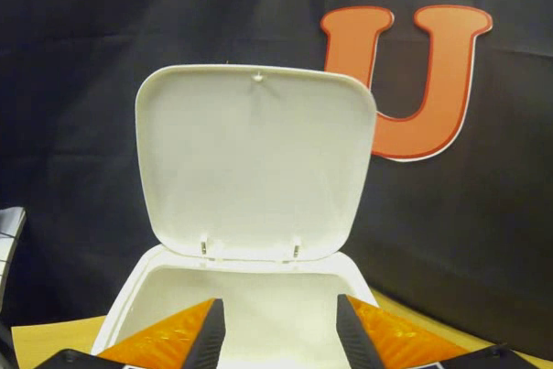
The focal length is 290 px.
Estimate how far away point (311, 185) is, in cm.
24.5
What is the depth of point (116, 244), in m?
0.88
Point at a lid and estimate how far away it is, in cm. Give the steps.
Position in the image: (254, 131)
Edges: (138, 157), (367, 168)
Size in pixels = sqrt((367 - 138)^2 + (168 - 157)^2) = 229 px
True size: about 19.0 cm
Distance from the camera = focal length * true size / size in pixels = 290 * 19.0 / 229 = 24.1 cm
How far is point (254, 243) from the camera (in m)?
0.27
